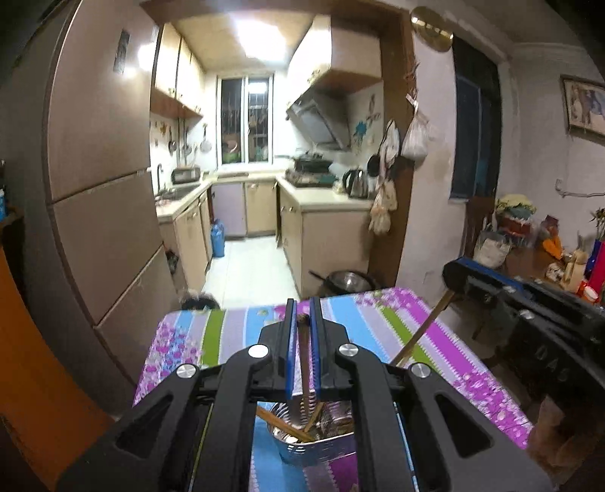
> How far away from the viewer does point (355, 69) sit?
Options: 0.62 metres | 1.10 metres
1.10 metres
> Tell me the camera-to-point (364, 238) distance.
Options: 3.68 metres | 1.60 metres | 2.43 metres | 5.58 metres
1.60 metres
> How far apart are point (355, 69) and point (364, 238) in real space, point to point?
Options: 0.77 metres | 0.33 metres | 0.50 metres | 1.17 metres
1.17 metres
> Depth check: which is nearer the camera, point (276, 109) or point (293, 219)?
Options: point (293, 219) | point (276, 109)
point (293, 219)
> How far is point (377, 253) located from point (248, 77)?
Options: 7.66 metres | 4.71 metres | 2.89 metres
2.89 metres
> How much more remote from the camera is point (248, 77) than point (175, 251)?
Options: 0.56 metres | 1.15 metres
1.15 metres
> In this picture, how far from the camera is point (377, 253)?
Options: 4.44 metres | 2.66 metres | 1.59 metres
1.59 metres
